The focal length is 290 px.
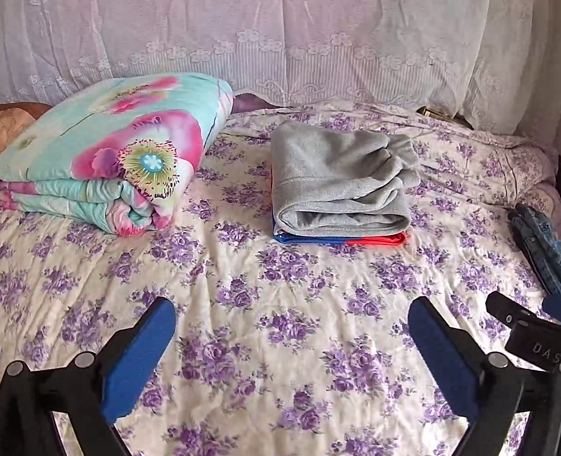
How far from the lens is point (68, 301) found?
0.276 metres

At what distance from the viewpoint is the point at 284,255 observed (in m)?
0.393

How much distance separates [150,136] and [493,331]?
58.7 cm

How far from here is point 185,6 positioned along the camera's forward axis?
0.480 meters

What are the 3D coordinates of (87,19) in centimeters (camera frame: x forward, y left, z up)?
(44.4, 48.9, 51.2)

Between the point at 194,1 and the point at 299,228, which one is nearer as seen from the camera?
the point at 299,228

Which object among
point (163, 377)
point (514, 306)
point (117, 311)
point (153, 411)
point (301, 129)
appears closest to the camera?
point (514, 306)

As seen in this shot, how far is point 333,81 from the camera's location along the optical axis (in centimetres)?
60.3

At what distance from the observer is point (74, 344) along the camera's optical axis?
0.240 metres

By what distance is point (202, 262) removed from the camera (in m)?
0.366

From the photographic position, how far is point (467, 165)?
1.895ft

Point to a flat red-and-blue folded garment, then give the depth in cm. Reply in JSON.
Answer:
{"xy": [339, 238], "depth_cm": 42.7}

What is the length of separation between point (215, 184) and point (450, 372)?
476 mm

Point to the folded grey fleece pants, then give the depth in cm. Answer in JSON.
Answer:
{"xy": [339, 180], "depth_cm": 38.1}

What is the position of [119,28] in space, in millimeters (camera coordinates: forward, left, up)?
(487, 400, 481)

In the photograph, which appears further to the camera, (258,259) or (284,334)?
(258,259)

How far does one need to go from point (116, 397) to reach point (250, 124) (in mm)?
651

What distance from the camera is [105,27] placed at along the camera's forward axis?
1.561 ft

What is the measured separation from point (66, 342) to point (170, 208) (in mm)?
227
